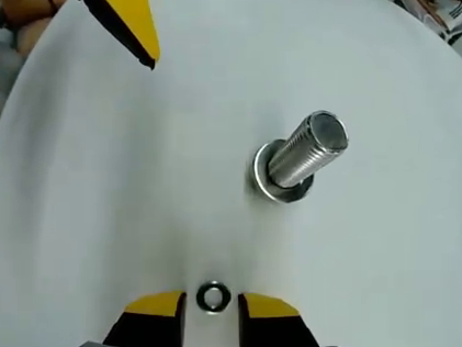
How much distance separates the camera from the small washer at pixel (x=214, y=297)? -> 124 millimeters
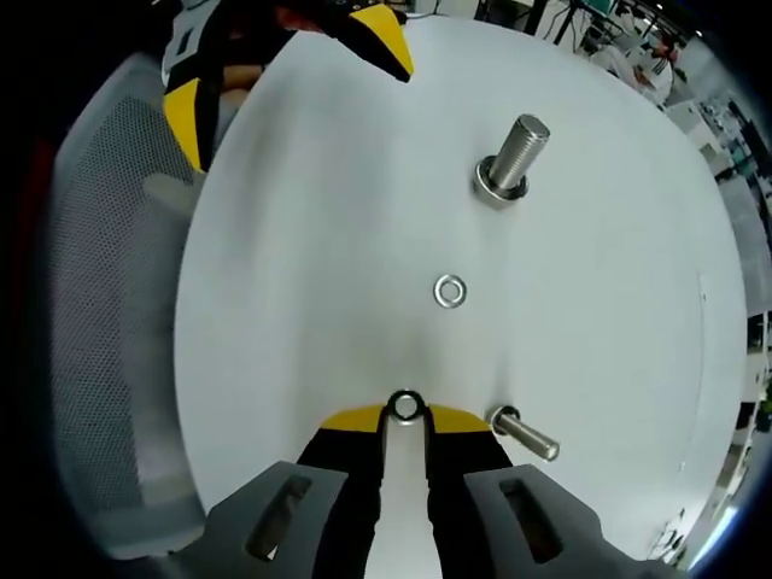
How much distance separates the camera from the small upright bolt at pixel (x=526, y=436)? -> 97 millimeters
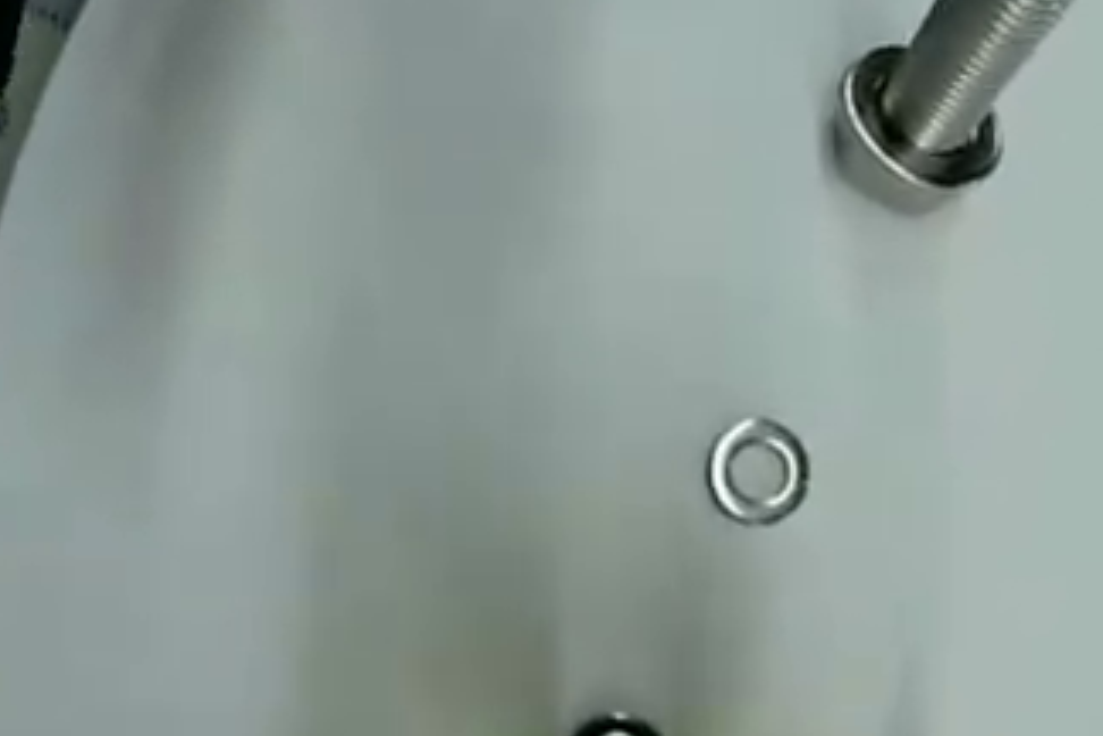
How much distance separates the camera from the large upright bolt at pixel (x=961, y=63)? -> 99 millimeters
